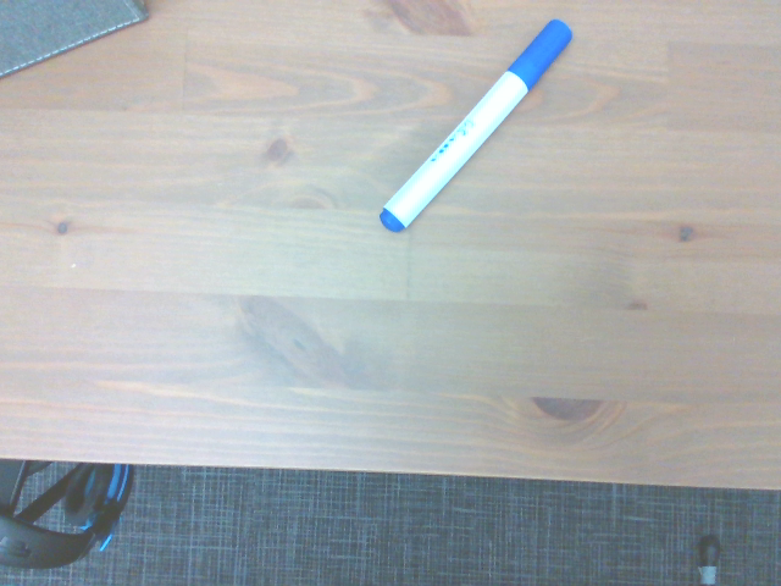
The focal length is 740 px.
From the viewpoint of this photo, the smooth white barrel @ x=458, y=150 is 15 inches away.
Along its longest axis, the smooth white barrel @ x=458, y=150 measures 6 inches.
